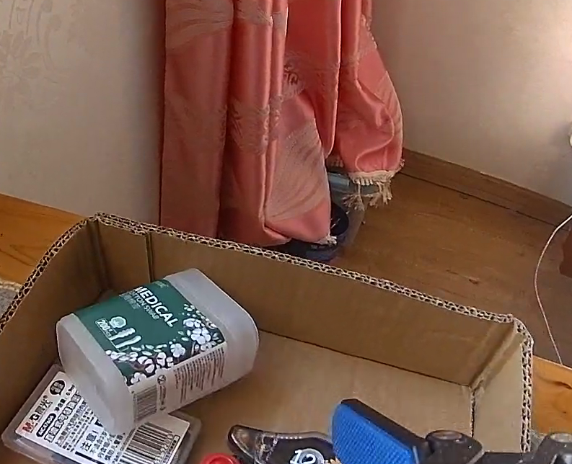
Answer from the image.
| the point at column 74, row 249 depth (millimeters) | 276 |
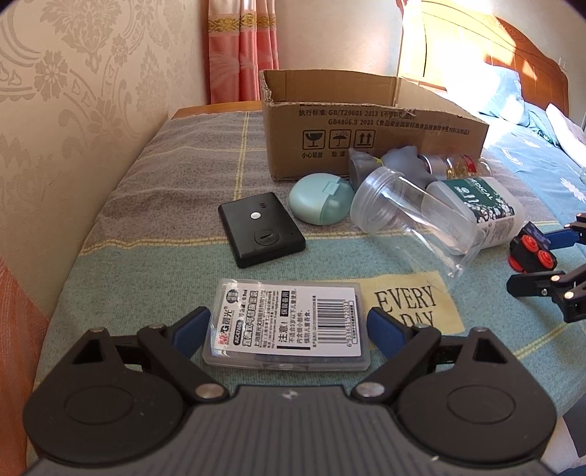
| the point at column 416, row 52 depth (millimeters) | 1027 |
